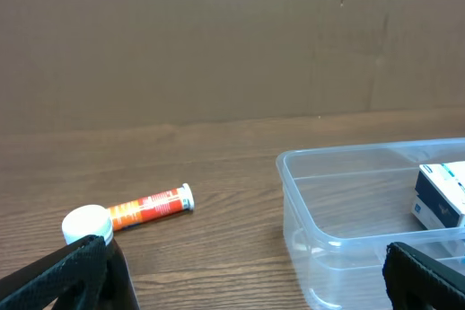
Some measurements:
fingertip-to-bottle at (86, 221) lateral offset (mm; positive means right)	-106
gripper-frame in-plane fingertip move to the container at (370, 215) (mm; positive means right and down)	[+157, +160]
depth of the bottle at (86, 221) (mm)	196
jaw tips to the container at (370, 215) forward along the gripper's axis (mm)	218
